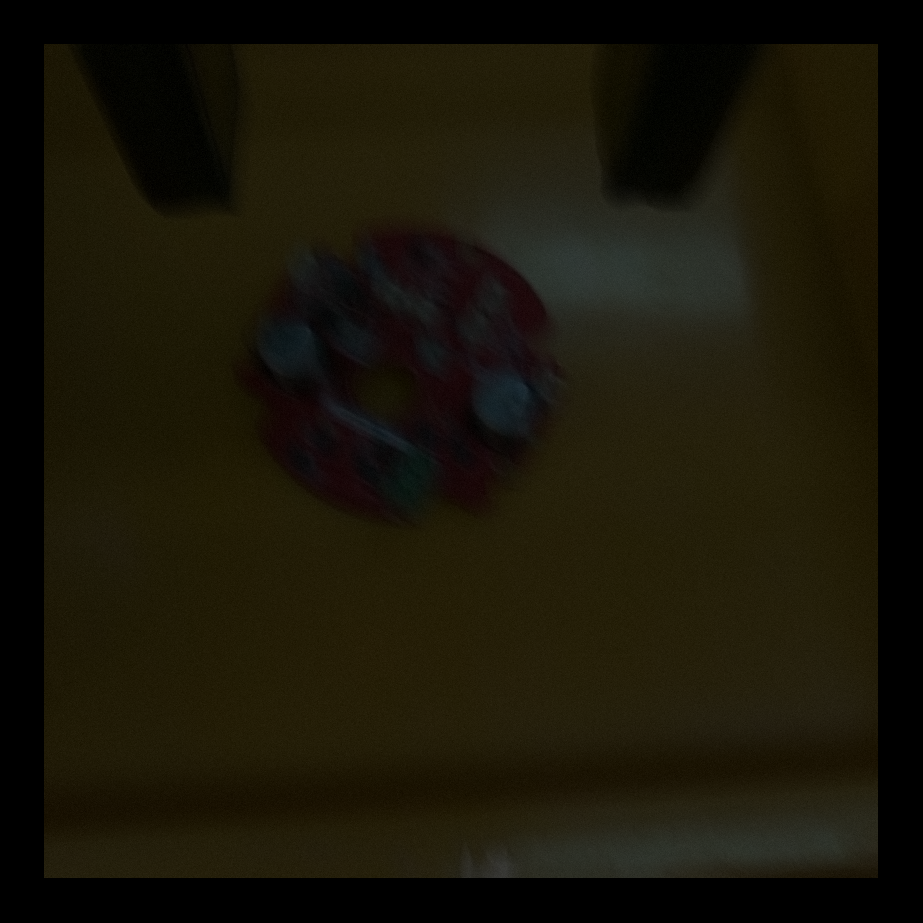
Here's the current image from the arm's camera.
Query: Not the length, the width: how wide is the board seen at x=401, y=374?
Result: approx. 0.09 m
